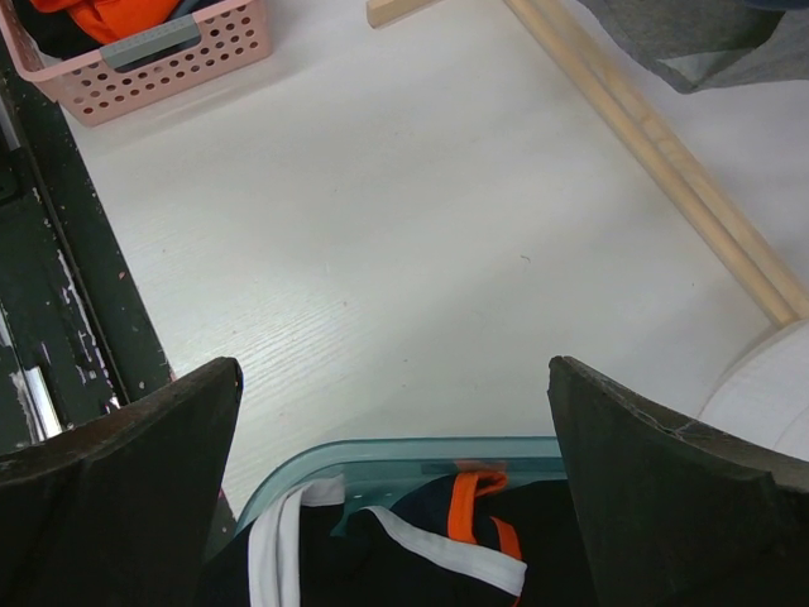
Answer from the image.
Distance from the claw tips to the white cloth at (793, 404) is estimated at 15.7 inches.
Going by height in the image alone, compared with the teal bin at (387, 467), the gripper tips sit higher.
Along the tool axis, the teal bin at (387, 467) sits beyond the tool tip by 2.5 inches.
